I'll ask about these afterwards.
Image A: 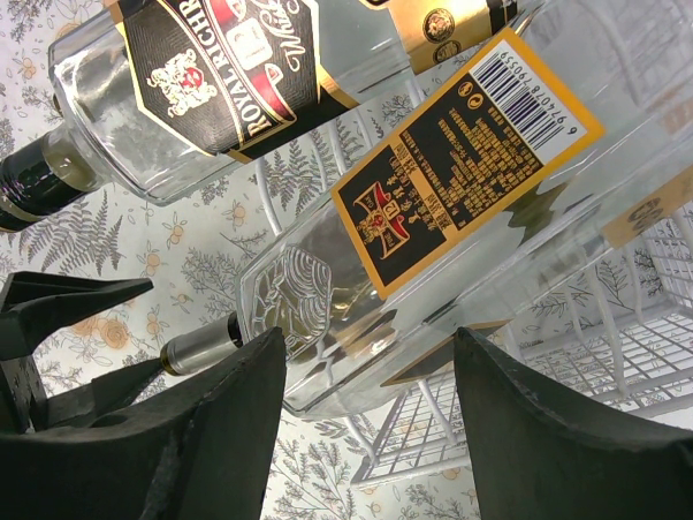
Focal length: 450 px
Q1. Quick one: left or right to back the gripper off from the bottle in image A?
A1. right

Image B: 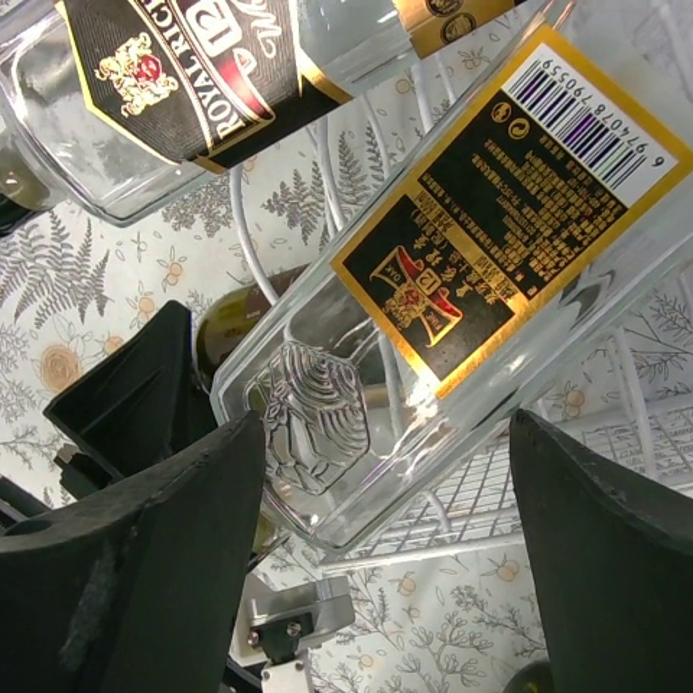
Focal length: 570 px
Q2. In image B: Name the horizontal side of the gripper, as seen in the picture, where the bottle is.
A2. left

